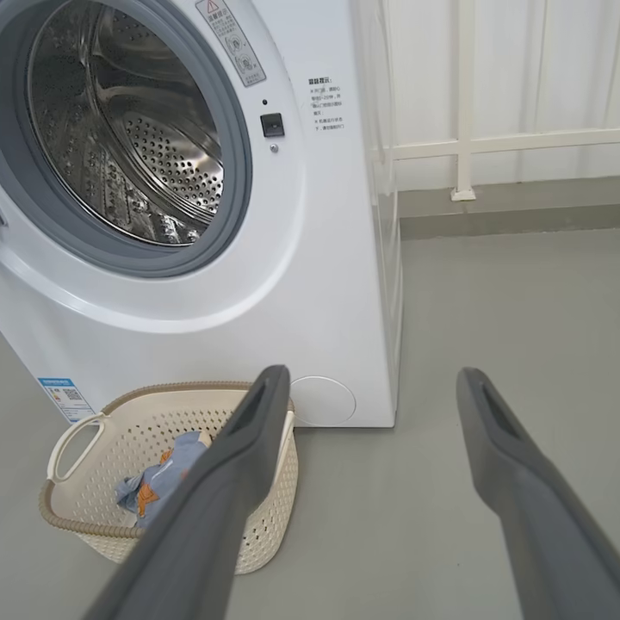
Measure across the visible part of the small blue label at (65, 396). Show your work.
Real span ≈ 8.7 cm
Edges: (52, 378), (83, 419)
Span in pixels = √((83 - 52)² + (419 - 378)²) = 51 px
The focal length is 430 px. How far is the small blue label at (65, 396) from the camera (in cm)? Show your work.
Distance = focal length × real span / span in pixels = 430 × 8.7 / 51 = 73.4 cm
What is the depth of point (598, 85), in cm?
105.5
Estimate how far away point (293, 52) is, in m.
0.37
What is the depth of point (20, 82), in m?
0.47
